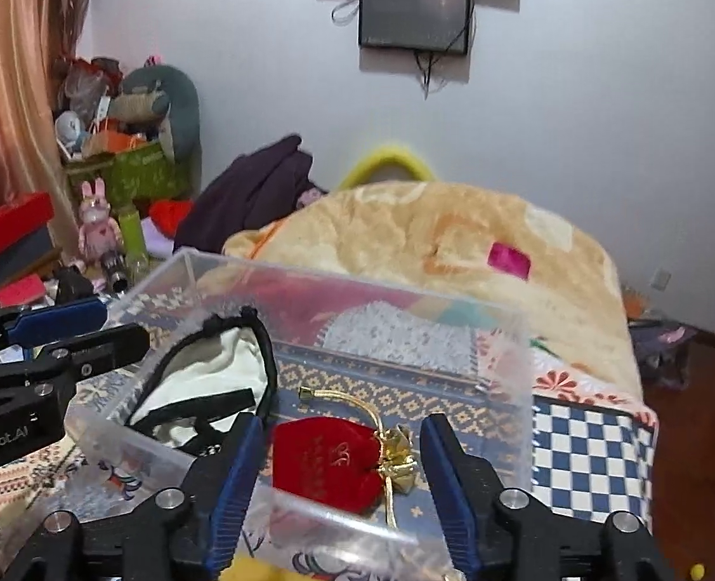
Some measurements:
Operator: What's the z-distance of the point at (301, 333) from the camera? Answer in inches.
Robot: 11.6
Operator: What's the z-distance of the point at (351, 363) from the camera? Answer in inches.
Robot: 11.5
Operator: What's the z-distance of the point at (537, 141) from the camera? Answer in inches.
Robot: 51.9
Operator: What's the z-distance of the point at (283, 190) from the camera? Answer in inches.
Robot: 35.6
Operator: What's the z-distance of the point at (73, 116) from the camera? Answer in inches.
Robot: 55.7
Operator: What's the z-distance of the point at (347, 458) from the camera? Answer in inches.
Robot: 7.6
